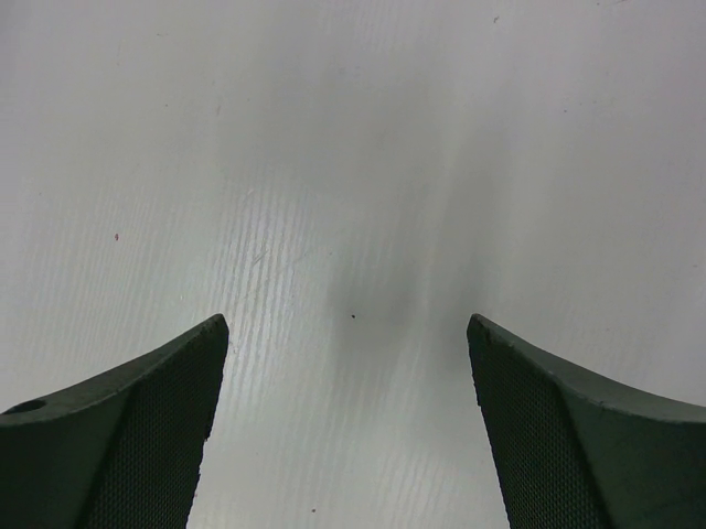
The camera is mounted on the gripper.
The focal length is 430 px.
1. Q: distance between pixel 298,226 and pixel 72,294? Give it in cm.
~13.1 cm
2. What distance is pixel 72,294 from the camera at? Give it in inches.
~9.2 in
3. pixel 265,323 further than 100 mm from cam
yes
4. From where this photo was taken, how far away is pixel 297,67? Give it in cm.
~21.5 cm
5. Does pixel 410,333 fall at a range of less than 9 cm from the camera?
no
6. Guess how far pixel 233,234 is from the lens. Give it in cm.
~22.2 cm
